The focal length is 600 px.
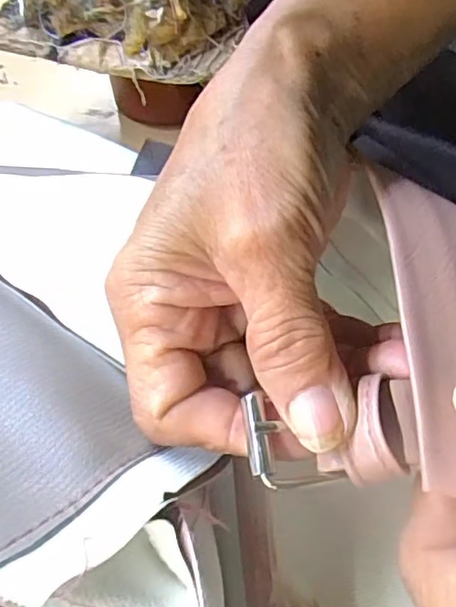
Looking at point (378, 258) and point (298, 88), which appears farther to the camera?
point (378, 258)

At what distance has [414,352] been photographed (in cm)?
14.3

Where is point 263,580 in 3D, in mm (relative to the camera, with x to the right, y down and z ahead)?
(10, 73, 163)

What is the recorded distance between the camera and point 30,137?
37.6 cm

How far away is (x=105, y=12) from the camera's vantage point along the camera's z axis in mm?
319

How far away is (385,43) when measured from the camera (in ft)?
0.577

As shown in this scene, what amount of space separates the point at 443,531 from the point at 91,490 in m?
0.078

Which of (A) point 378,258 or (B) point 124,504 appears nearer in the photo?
(B) point 124,504

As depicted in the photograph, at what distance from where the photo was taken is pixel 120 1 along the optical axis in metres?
0.313

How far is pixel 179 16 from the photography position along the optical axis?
1.022 feet

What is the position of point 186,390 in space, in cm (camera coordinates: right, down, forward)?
(-1.0, 2.2, 15.0)

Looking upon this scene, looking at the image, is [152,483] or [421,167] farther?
[421,167]

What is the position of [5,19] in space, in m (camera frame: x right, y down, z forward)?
(-0.136, -0.174, 0.353)

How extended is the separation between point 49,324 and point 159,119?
237 millimetres

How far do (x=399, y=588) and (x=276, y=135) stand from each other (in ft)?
0.481

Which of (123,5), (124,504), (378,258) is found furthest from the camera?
(123,5)

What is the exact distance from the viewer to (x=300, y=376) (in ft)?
0.458

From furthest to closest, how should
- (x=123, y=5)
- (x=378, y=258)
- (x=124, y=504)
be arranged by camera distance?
(x=123, y=5), (x=378, y=258), (x=124, y=504)

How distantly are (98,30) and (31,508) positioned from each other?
0.286 meters

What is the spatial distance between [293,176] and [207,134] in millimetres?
25

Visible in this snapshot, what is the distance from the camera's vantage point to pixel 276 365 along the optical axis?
14.0cm

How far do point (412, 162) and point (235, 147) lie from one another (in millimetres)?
219

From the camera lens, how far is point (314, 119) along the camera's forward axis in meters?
0.148
